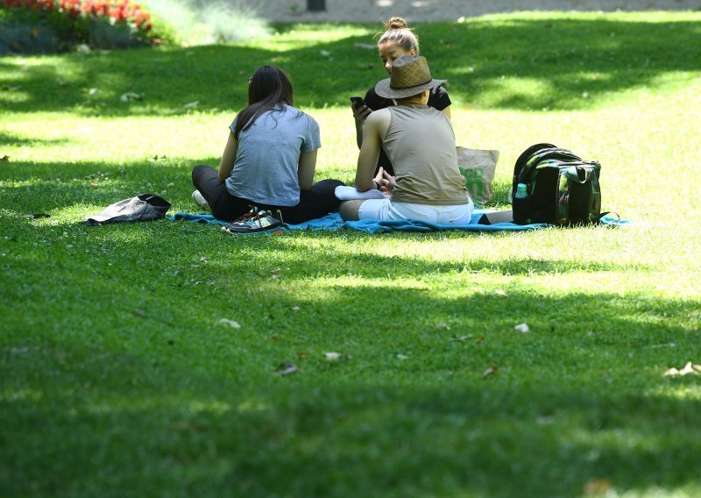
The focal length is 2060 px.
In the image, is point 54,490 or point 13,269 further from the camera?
point 13,269

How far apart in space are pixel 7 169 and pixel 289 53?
554 inches

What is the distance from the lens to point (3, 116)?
2833 cm

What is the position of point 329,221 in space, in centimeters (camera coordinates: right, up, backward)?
(-16, 22, -1652)

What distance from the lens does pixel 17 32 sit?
35812mm

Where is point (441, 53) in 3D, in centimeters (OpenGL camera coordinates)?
(144, 310, -3281)

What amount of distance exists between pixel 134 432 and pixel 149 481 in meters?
0.77

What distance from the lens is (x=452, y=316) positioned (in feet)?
37.3

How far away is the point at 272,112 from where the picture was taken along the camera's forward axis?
52.5 ft

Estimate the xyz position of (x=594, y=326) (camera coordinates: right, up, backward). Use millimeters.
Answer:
(1298, -412, -10969)

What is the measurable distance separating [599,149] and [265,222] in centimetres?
788

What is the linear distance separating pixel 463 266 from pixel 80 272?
8.65ft

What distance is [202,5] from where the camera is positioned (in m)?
41.8

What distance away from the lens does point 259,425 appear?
23.9 ft

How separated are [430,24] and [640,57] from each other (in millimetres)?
7269

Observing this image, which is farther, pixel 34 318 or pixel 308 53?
pixel 308 53

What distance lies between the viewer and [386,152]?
1582 centimetres

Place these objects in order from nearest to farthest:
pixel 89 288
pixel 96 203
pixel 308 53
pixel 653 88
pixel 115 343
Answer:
pixel 115 343
pixel 89 288
pixel 96 203
pixel 653 88
pixel 308 53

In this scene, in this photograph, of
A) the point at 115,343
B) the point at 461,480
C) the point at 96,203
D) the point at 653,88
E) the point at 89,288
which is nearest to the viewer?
the point at 461,480

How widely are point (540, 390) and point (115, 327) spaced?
2.36m

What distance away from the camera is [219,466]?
6629 mm

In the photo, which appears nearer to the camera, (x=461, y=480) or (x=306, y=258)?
(x=461, y=480)

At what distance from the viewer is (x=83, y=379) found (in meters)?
8.52
